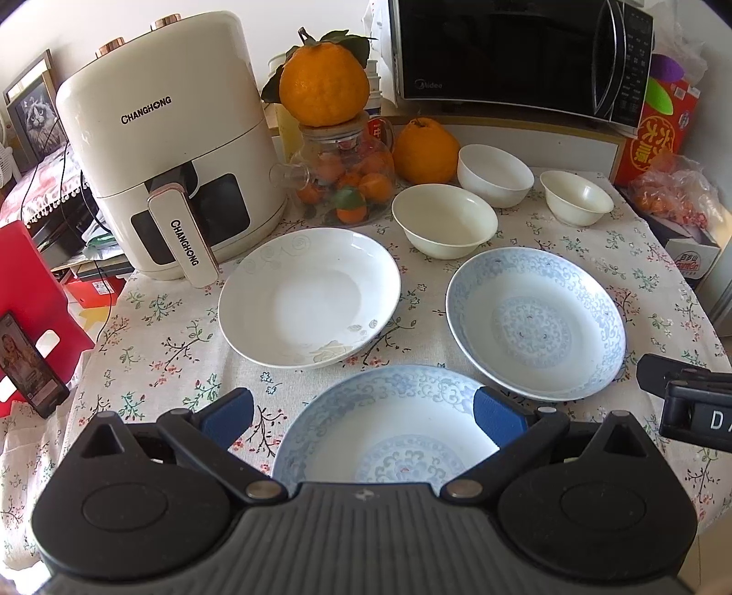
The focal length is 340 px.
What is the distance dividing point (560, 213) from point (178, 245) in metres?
0.454

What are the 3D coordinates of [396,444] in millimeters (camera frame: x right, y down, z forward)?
(25, 97, 233)

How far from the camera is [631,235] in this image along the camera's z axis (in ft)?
1.236

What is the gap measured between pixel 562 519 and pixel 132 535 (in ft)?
0.247

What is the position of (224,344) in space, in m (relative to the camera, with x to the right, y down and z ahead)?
(-0.132, 0.033, 0.307)

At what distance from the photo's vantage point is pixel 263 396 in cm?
27.2

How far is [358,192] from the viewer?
15.04 inches

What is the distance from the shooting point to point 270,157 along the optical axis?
36.2cm

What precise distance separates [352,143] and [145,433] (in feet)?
1.172

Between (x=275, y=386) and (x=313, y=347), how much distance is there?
4.7 centimetres

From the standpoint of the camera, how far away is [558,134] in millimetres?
478

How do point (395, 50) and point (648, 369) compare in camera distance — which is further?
point (395, 50)

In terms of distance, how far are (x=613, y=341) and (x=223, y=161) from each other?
0.420 meters

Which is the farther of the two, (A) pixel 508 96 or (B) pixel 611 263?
(A) pixel 508 96

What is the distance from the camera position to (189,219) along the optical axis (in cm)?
27.2

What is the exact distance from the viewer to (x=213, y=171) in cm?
30.6

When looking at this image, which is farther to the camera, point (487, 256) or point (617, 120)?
point (617, 120)

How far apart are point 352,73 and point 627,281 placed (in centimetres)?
39.5

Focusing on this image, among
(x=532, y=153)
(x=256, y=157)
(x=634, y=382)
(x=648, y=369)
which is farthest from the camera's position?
(x=532, y=153)

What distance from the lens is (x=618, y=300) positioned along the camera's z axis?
0.304 m

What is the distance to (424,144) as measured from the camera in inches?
16.29

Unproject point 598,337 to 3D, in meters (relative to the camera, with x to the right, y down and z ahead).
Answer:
(0.226, 0.026, 0.268)

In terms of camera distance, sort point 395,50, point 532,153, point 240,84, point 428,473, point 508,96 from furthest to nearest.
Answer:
point 532,153 → point 508,96 → point 395,50 → point 240,84 → point 428,473
